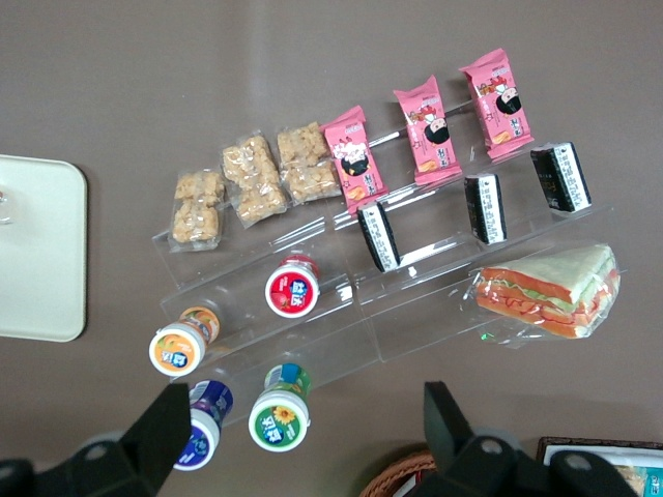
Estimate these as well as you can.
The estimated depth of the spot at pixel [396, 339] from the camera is 60.0 cm.
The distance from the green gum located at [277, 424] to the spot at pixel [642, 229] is 57.0 cm.
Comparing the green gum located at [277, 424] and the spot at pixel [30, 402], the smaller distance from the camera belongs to the green gum located at [277, 424].
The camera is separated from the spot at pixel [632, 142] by 55.2 cm.
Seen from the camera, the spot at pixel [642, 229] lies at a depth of 57.1 cm.
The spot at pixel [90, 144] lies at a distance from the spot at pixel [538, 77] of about 63.0 cm.
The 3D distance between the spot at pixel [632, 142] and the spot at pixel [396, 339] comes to 43.4 cm.
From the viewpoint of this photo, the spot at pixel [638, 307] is 58.9 cm away.
